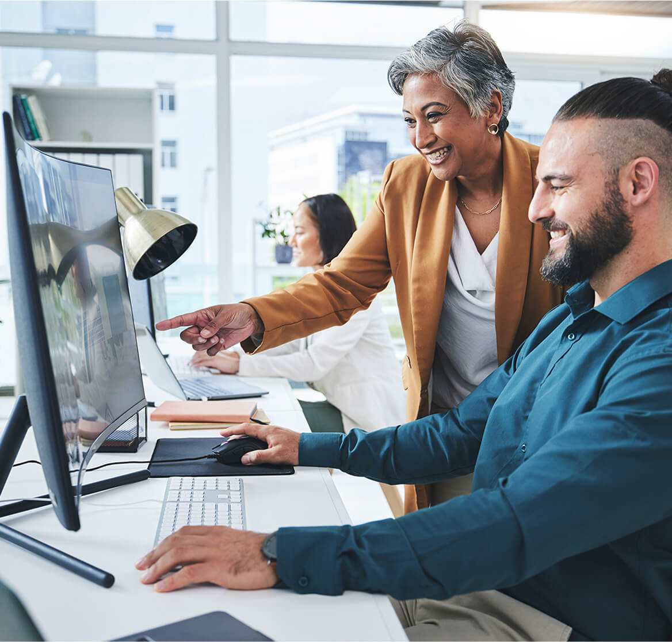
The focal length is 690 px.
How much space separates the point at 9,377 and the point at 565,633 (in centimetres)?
388

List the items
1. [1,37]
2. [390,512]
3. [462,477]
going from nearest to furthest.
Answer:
[462,477] < [390,512] < [1,37]

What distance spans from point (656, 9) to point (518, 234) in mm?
4148

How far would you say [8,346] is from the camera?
13.4 ft

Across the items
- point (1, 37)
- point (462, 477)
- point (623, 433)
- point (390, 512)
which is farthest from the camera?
point (1, 37)

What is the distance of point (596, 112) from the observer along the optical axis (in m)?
1.06

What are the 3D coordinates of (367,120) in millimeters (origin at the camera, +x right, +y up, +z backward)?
(214, 1345, -4613)

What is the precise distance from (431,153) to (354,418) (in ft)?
4.39

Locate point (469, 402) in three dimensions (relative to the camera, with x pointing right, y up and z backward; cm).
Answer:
(27, -16, -139)

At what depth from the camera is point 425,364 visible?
1664 mm

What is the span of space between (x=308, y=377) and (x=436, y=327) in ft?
3.57

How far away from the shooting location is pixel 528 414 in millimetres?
1153

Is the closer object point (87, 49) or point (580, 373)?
point (580, 373)

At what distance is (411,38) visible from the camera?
464cm

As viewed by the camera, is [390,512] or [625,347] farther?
[390,512]

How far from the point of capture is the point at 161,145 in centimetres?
439

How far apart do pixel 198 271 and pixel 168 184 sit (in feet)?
1.94

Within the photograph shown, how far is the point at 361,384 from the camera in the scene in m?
2.73

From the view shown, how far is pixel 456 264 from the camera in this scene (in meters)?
1.67

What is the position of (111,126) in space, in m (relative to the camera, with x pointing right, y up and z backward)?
(-1.42, 1.23, -4.34)

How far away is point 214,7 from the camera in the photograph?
4.37 m

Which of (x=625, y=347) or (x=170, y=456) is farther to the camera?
(x=170, y=456)

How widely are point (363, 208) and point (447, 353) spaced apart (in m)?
3.11
